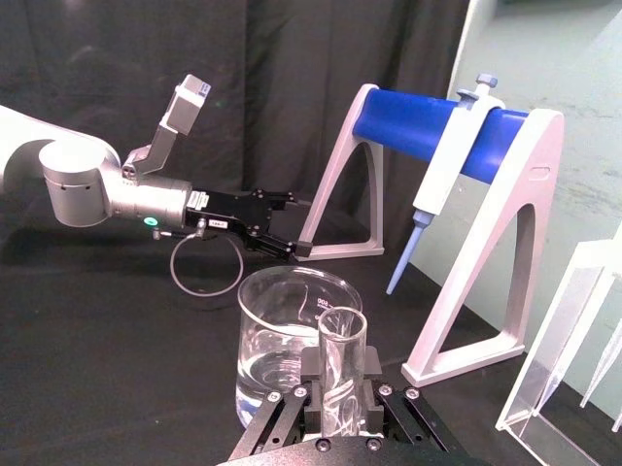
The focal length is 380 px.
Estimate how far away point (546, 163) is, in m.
0.338
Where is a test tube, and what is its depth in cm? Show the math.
Location: (342, 325)
Endpoints: (320, 372), (364, 370)
Size in pixels = √((364 − 320)² + (372 − 370)²) = 44 px
Real size ≈ 1.6 cm
Distance from the camera = focal length × real size / size in pixels = 380 × 1.6 / 44 = 13.8 cm
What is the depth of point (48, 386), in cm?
33.6
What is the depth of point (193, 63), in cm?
78.8
